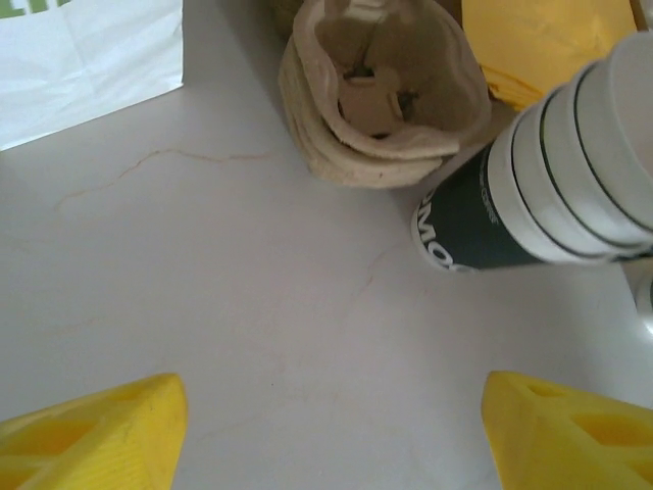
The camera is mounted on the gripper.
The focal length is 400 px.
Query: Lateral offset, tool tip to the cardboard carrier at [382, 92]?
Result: 3.3 centimetres to the right.
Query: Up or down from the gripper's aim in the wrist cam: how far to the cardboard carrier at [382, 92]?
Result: 4.8 centimetres up.
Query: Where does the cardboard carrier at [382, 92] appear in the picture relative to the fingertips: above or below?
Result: Above.
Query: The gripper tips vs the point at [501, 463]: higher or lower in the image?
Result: Higher.
